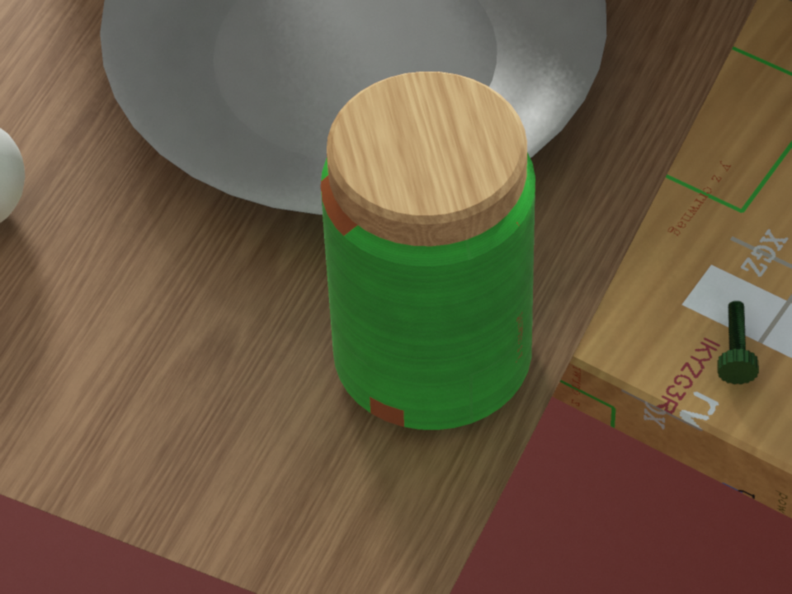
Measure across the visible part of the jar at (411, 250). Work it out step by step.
Real size ≈ 6.9 cm
Edge pixels: (325, 250), (533, 250)
Size in the image = 533 - 325 = 208 px
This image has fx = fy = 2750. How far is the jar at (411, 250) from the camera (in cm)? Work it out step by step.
Distance from the camera = focal length * real size / size in the image = 2750 * 6.9 / 208 = 91.2 cm
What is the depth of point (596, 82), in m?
1.05
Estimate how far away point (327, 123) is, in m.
1.04
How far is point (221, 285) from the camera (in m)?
1.00
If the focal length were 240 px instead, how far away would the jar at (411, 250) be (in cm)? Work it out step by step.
Distance from the camera = focal length * real size / size in the image = 240 * 6.9 / 208 = 8.0 cm
